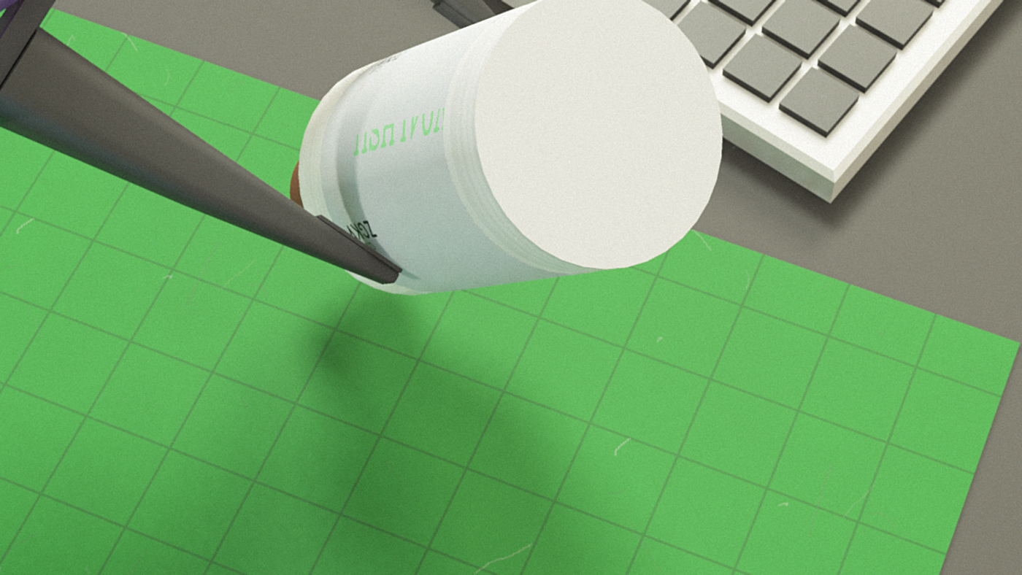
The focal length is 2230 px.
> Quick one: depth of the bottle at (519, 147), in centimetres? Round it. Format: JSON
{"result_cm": 45}
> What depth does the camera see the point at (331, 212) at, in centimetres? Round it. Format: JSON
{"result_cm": 52}
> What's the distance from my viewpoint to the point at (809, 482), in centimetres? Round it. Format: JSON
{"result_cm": 57}
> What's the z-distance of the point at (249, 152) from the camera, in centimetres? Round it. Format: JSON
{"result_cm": 63}
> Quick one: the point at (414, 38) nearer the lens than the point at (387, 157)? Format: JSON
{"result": false}
